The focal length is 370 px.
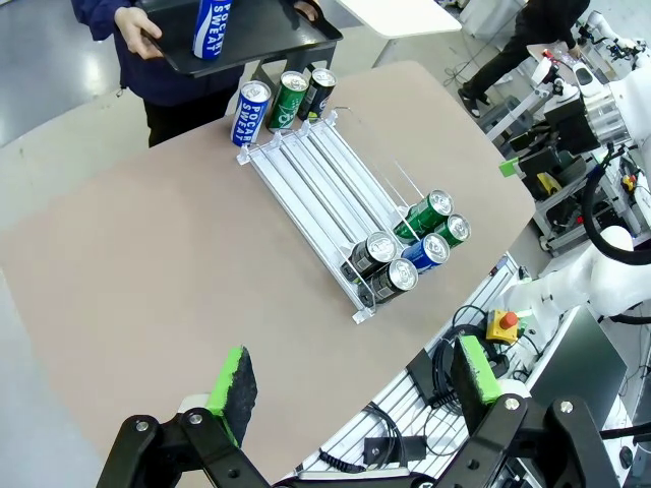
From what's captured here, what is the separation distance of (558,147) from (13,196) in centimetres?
191.2

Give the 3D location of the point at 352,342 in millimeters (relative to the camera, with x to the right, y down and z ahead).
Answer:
(47, 162, 617)

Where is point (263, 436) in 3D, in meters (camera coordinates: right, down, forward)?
(-0.094, 0.289, 0.508)

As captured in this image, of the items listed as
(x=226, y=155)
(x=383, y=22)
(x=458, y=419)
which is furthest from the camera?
(x=383, y=22)

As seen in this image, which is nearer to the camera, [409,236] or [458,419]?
[409,236]

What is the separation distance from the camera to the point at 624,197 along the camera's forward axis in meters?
1.517

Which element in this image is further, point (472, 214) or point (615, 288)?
point (472, 214)

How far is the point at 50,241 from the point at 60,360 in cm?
19.6

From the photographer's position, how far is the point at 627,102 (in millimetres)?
331

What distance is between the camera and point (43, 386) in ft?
3.323

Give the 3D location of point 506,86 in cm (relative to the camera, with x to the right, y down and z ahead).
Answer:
(165.8, -147.8, 286.9)

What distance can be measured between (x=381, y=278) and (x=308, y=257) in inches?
5.77

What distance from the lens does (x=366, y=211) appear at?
722mm

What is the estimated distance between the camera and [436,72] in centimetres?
259.9

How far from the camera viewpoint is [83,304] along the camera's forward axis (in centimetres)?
48.0

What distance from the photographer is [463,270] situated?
2.507 ft

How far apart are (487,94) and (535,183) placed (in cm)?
94.5

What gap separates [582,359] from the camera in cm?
90.6

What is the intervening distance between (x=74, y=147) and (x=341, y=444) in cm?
167.2

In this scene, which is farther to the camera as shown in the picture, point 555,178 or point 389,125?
point 555,178

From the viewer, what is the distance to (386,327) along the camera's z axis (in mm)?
649

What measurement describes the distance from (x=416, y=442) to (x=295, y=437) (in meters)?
0.345

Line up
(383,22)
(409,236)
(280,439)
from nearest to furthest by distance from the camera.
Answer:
1. (280,439)
2. (409,236)
3. (383,22)
